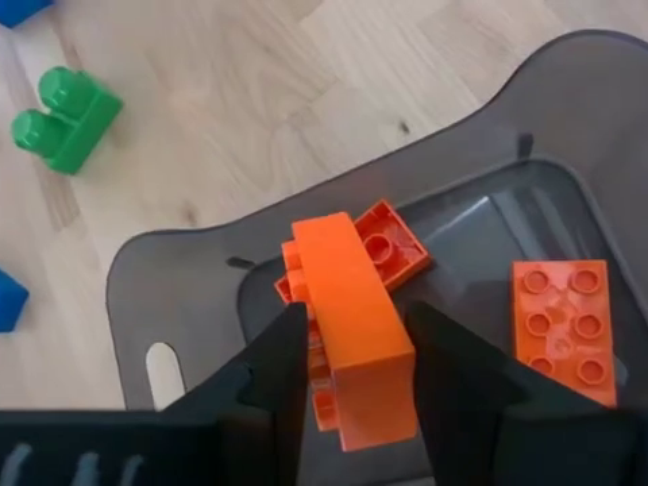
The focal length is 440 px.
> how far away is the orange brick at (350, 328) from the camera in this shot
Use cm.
9.8 centimeters
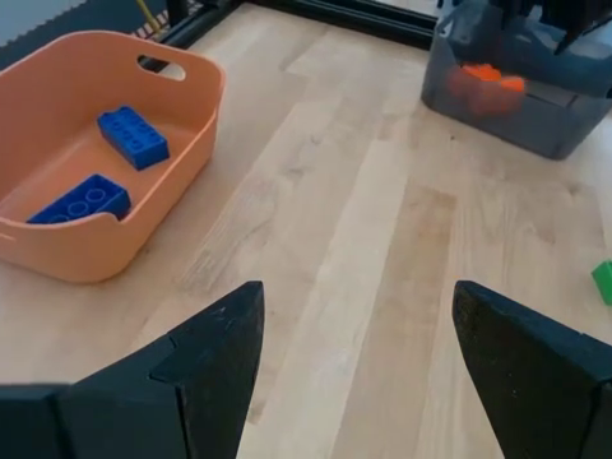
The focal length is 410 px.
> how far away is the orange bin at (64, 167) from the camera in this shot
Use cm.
35.8 centimeters
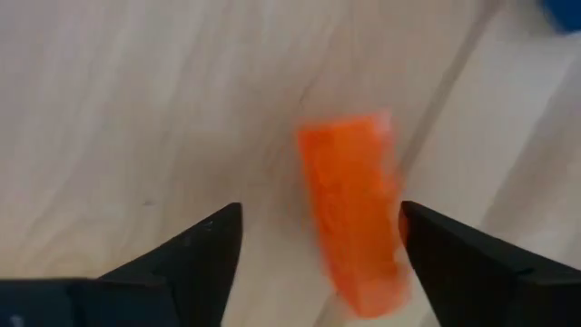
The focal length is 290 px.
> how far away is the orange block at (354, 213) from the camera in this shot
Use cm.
9.9 centimeters
